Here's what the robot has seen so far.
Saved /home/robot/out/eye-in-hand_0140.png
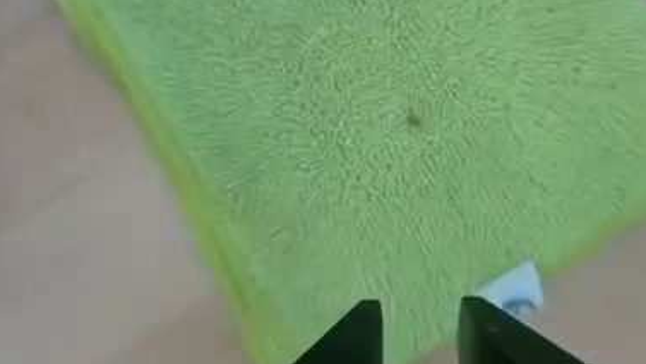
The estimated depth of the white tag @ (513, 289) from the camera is 16.0cm.
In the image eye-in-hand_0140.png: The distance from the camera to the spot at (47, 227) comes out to 15.2cm.
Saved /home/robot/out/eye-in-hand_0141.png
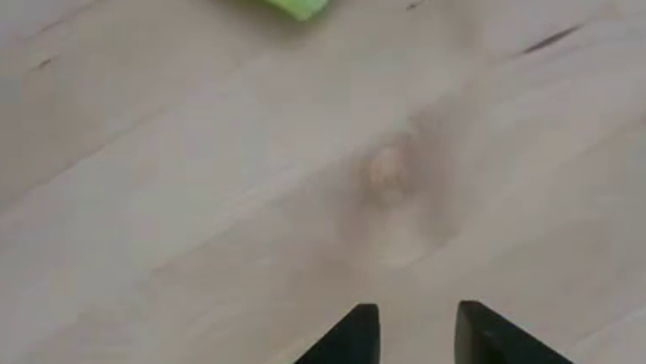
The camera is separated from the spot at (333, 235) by 19.2cm.
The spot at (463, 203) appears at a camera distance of 19.5cm.
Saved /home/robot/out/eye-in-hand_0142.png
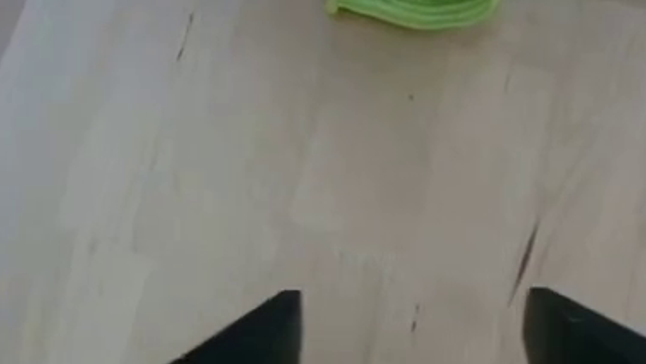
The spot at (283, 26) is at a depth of 24.3cm.
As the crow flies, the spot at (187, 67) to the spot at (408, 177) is 10.2cm.
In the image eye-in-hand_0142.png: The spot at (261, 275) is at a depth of 21.3cm.
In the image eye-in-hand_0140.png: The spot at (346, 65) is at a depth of 16.4cm.
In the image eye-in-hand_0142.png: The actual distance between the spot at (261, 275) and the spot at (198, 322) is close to 2.9cm.
